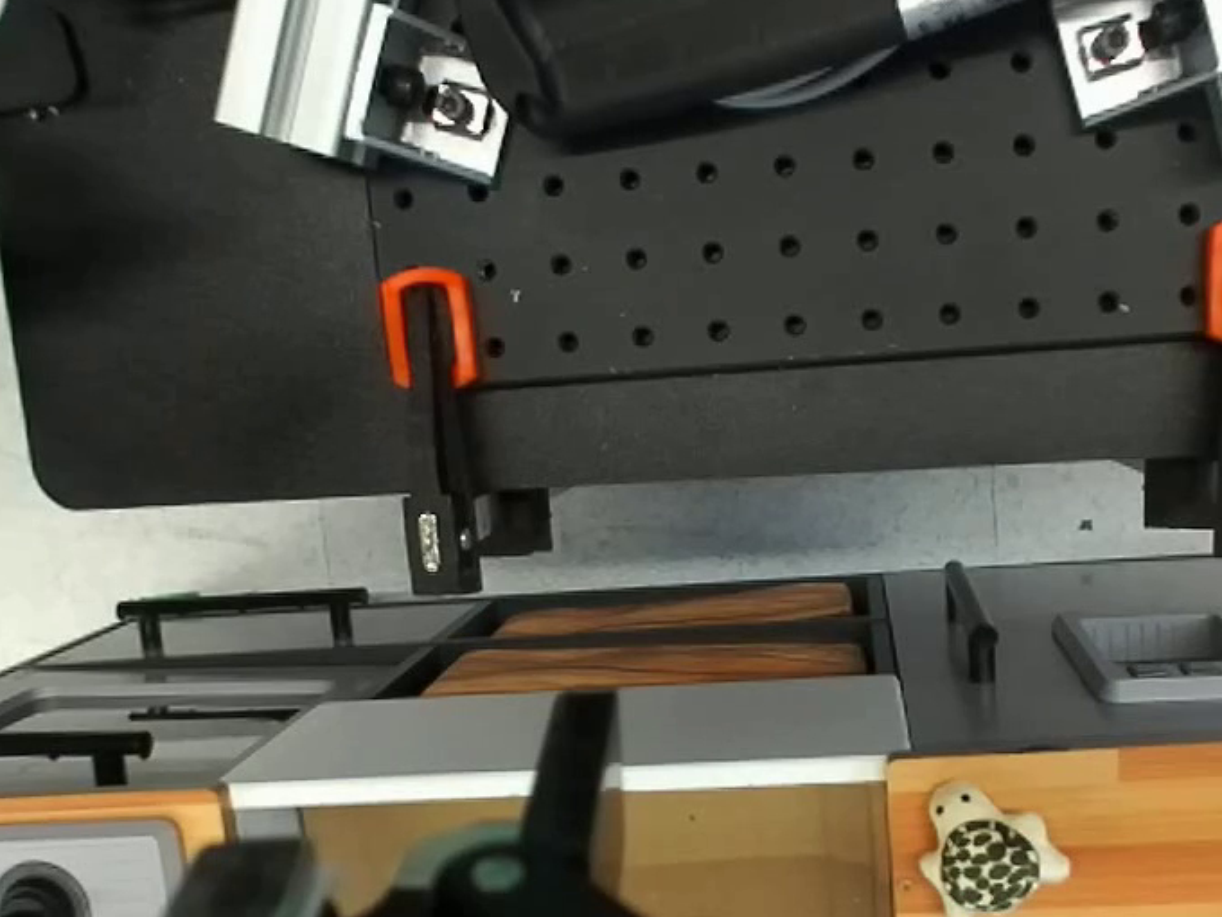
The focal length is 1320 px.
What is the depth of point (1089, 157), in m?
0.43
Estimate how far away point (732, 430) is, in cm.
46.8
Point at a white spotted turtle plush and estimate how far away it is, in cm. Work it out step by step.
Position in the image: (1000, 856)
Endpoints: (948, 785), (1017, 905)
Size in the image = √((1017 - 948)² + (905 - 785)²) = 138 px
Physical size ≈ 6.4 cm
Depth = focal length · physical size / size in the image = 1320 · 6.4 / 138 = 61.2 cm
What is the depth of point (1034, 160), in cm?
43.3
